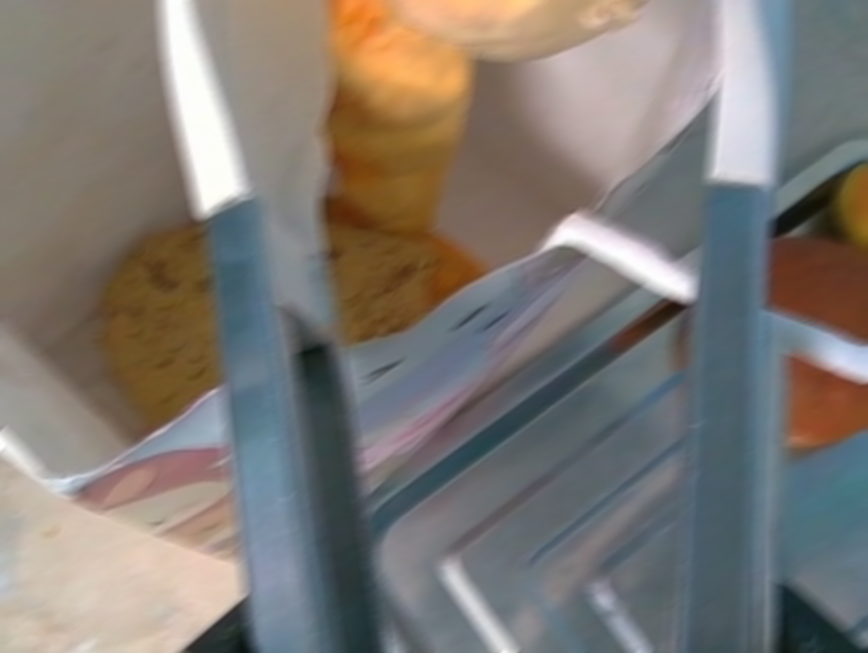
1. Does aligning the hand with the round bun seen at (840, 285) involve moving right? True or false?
true
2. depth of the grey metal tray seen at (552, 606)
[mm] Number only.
363
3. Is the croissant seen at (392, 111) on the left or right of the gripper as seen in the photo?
left
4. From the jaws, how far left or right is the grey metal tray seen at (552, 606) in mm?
15 right
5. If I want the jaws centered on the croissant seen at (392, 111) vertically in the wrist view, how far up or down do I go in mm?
3 up
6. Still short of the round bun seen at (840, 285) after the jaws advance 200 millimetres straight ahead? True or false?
true
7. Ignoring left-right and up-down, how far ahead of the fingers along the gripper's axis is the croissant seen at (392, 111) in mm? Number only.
214
